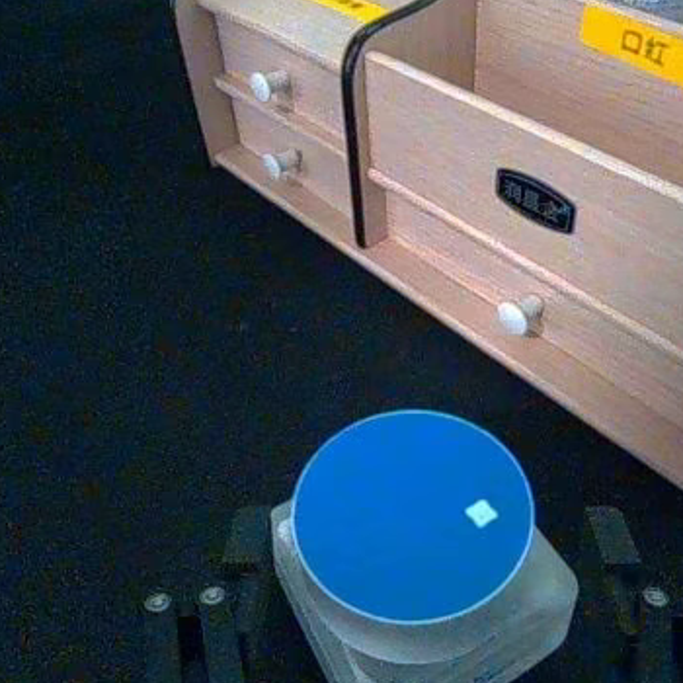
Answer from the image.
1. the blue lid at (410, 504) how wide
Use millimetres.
53
